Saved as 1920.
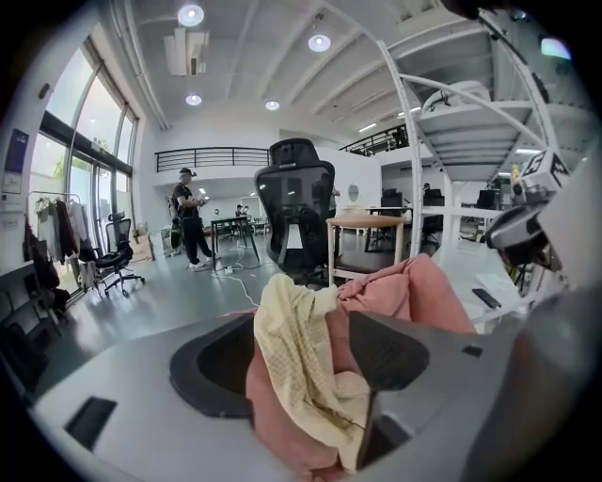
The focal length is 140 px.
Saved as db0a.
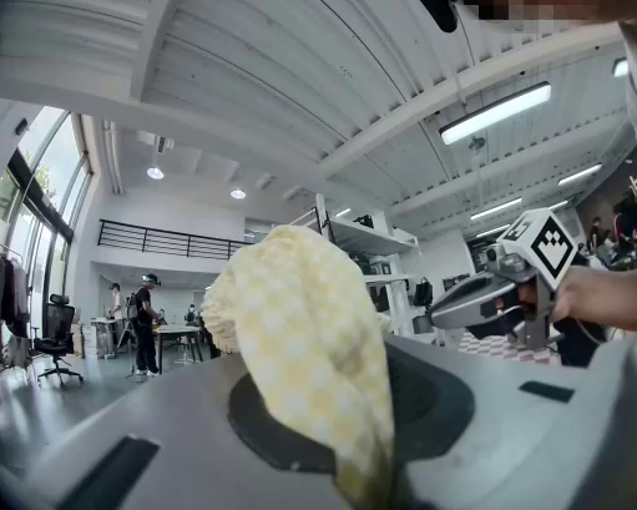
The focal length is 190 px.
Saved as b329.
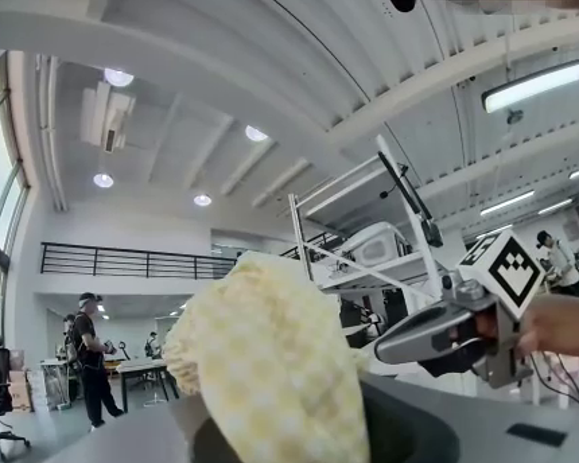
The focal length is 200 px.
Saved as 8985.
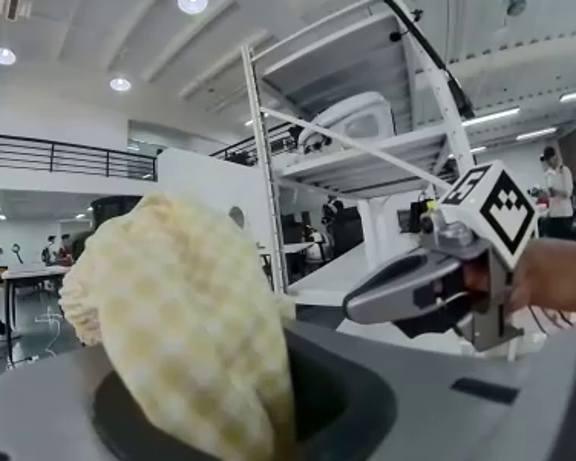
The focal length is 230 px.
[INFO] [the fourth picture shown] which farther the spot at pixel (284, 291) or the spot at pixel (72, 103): the spot at pixel (72, 103)
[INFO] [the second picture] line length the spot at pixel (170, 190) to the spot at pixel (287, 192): 16.3 feet
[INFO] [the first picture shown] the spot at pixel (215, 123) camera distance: 13.8 feet
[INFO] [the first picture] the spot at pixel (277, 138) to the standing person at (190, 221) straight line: 19.1 feet
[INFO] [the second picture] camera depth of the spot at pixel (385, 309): 11.3 feet
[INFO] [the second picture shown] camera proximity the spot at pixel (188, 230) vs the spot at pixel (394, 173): the spot at pixel (394, 173)
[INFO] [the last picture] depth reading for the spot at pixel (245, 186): 15.4 feet
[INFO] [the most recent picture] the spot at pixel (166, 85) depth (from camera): 19.7 feet
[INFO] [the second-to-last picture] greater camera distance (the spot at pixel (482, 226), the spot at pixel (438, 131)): the spot at pixel (482, 226)
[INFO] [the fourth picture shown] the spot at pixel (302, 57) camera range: 2.4 feet
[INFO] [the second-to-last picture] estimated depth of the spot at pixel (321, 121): 5.9 feet
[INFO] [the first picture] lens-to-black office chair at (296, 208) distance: 3.0 feet
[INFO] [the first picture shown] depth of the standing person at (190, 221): 6.2 feet
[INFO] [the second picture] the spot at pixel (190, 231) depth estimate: 20.4 feet
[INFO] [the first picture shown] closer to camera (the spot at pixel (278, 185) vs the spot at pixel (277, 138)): the spot at pixel (278, 185)
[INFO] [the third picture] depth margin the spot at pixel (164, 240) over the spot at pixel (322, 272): 4.3 feet
